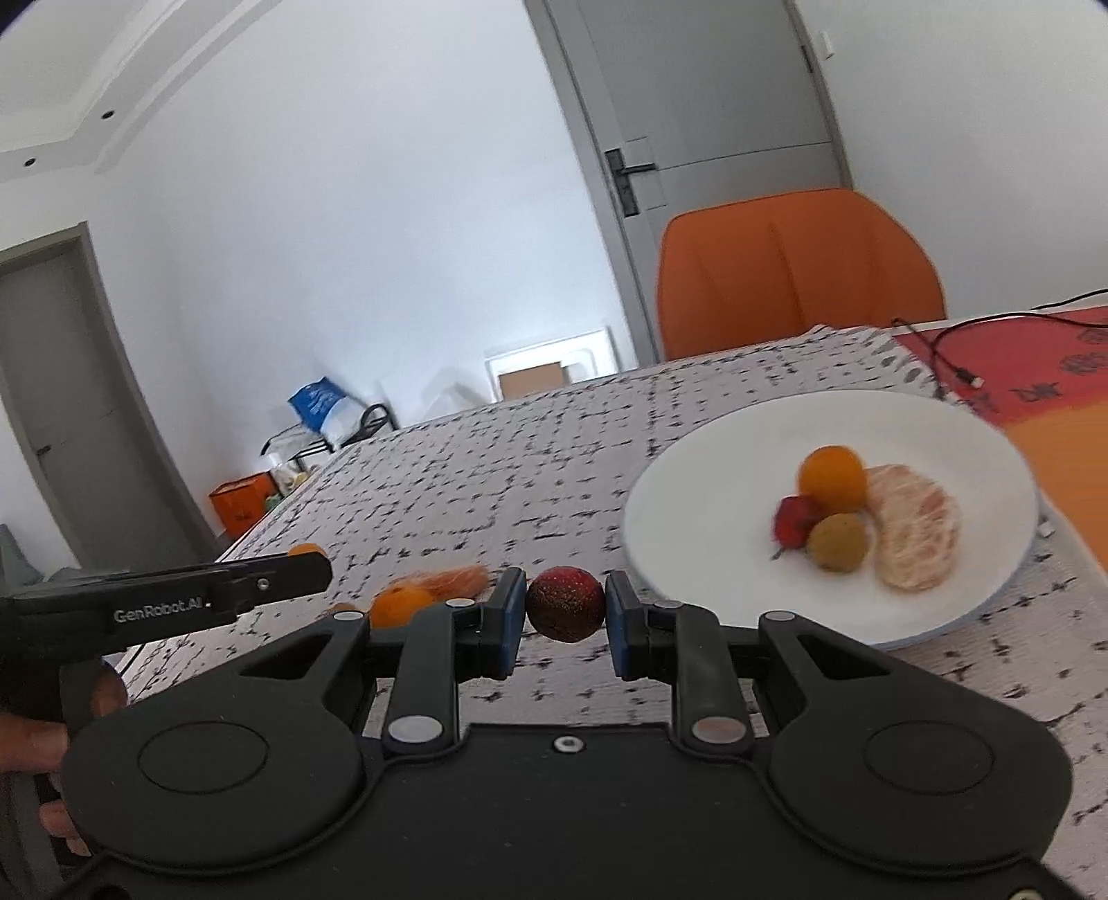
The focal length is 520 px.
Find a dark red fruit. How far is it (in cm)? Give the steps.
Pixel: (566, 604)
Edge pixels: (565, 566), (565, 642)
Size in pixels = 642 - 566 = 76 px
Physical size ≈ 1.9 cm
Depth = focal length * physical size / size in pixels = 520 * 1.9 / 76 = 13.0 cm
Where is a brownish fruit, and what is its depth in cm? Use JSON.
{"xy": [837, 543], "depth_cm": 20.2}
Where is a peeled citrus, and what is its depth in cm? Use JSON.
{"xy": [913, 526], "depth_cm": 19.2}
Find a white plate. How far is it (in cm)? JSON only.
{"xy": [693, 485], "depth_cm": 27.8}
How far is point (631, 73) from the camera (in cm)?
131.3
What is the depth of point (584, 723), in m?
0.19
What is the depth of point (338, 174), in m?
1.59
